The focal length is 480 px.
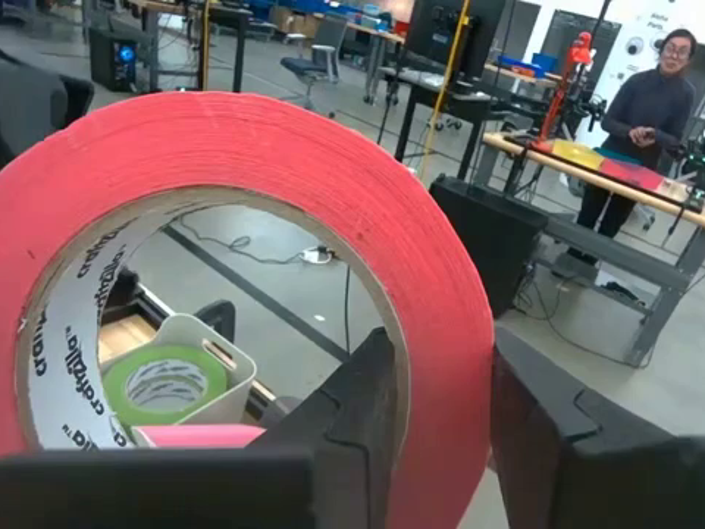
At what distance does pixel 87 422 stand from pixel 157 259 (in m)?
2.44

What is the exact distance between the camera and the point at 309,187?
9.6 centimetres

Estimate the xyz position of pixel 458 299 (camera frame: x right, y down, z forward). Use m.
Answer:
(0.022, 0.007, 0.096)

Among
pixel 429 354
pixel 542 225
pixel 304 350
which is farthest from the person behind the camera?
pixel 542 225

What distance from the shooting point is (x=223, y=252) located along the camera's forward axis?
2578 millimetres

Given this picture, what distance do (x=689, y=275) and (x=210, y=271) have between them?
7.745ft

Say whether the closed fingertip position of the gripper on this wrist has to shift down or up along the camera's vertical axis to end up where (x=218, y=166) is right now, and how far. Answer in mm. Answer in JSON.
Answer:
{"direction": "up", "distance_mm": 39}

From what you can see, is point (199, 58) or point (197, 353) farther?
point (199, 58)

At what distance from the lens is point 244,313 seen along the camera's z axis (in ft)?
7.06

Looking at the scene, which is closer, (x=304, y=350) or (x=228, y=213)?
(x=304, y=350)

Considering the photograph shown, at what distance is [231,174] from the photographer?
0.317 feet

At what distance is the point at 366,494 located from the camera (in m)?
0.06

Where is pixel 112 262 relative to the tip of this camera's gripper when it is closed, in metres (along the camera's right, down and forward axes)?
(-0.079, -0.020, 0.016)

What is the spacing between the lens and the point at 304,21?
5.95 metres

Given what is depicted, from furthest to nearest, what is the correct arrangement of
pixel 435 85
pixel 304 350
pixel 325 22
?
pixel 325 22
pixel 435 85
pixel 304 350

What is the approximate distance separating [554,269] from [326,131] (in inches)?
116.60

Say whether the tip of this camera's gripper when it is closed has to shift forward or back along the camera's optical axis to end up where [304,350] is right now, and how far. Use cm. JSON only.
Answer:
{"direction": "forward", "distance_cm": 189.7}

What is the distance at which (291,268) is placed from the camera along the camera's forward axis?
8.466 ft

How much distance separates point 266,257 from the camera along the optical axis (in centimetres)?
262.0

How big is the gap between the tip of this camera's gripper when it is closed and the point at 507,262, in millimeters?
2429

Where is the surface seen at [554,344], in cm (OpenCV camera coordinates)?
(104.8, 41.5, 237.8)

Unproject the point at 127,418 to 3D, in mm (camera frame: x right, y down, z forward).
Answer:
(-213, 146, 469)

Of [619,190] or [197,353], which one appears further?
[619,190]

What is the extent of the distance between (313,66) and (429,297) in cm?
575.1

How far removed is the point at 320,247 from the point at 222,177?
2758 millimetres

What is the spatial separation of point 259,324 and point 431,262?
2.07 metres

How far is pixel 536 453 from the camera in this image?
69 mm
